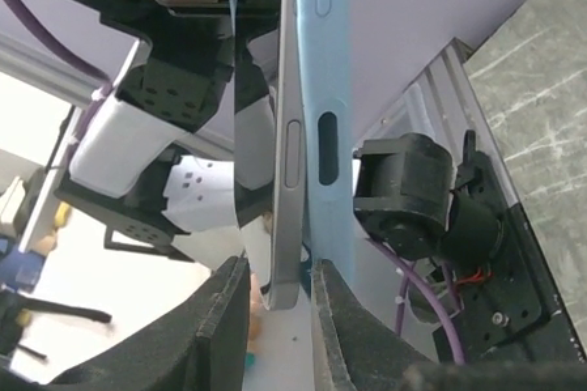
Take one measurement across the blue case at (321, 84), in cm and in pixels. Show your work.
True size ≈ 1.1 cm
Edges: (303, 85), (351, 84)
Size in pixels = √((351 - 303)² + (85 - 84)²) = 48 px
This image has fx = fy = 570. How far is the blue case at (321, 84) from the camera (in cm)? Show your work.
Depth = focal length · true size / size in pixels = 570 · 1.1 / 48 = 13.1 cm
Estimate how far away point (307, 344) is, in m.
0.712
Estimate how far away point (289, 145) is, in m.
0.139
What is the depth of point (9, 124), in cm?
304.9
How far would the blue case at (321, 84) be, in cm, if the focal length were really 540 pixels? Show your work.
Depth = focal length · true size / size in pixels = 540 · 1.1 / 48 = 12.4 cm
